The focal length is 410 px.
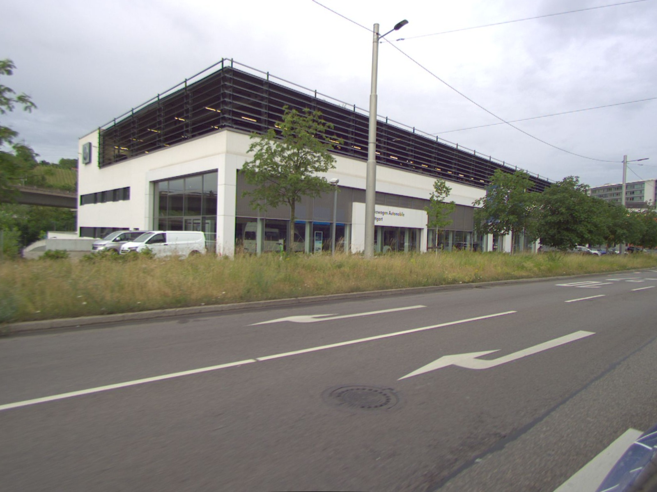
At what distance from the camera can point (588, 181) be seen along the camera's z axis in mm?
36020

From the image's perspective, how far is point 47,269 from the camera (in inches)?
367

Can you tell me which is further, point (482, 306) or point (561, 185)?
point (561, 185)

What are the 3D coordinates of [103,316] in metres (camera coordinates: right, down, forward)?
(-4.14, 1.24, 7.41)

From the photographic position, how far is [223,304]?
29.4 ft

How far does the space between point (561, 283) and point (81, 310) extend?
16.9 metres

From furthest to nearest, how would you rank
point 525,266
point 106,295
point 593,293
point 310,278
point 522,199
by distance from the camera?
point 522,199, point 525,266, point 593,293, point 310,278, point 106,295

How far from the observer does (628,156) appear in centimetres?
4519

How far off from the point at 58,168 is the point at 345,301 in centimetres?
760

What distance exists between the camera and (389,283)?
13.0 m

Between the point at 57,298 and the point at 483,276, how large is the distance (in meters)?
13.8

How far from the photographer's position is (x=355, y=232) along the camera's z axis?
35162 mm

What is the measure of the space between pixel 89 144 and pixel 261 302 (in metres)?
47.9

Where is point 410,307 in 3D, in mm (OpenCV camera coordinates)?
(1985, 1425, 9903)

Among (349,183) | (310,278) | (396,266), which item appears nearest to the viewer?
(310,278)

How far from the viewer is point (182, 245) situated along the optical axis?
2492 cm

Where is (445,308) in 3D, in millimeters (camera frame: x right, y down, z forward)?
(2754, 1421, 9674)

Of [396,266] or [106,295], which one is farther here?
[396,266]

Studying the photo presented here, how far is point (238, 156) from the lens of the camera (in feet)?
86.9

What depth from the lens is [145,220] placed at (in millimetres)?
34898

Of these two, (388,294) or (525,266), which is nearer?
(388,294)

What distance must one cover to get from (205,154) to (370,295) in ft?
67.4

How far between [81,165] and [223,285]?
5018cm
